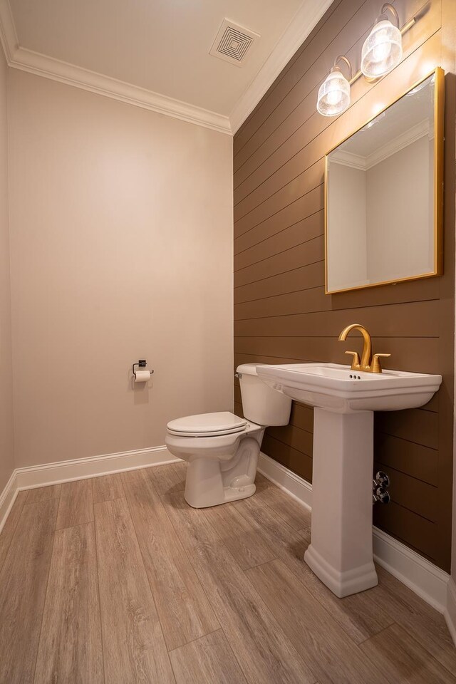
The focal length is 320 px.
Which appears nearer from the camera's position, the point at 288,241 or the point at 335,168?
the point at 335,168

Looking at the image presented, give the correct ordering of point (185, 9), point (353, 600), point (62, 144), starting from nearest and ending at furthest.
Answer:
1. point (353, 600)
2. point (185, 9)
3. point (62, 144)

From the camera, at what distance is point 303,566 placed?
1337 mm

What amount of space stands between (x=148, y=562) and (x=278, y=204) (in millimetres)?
2093

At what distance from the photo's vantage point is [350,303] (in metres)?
1.53

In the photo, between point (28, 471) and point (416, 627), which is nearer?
point (416, 627)

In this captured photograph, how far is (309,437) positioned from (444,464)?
2.48 feet

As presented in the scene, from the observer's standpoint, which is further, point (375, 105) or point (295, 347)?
point (295, 347)

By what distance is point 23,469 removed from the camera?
2.04 metres

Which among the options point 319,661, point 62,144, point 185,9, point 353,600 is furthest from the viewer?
point 62,144

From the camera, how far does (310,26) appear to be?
68.7 inches

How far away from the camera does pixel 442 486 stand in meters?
1.13

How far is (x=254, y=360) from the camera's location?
2383 mm

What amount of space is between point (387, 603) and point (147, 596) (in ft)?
2.91

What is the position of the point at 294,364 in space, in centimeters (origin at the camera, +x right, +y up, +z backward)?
(38, -13, -182)

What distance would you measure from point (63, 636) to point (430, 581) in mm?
1289

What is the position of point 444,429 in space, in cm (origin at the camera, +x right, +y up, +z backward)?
(77, -31, -112)

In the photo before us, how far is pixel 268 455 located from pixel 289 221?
158 centimetres

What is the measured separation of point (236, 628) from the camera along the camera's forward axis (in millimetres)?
1061

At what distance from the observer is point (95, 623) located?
1083 mm

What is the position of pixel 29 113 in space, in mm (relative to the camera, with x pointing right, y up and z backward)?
(-1270, 1461, -2023)

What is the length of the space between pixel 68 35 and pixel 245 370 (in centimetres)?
228

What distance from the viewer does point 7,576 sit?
129 centimetres
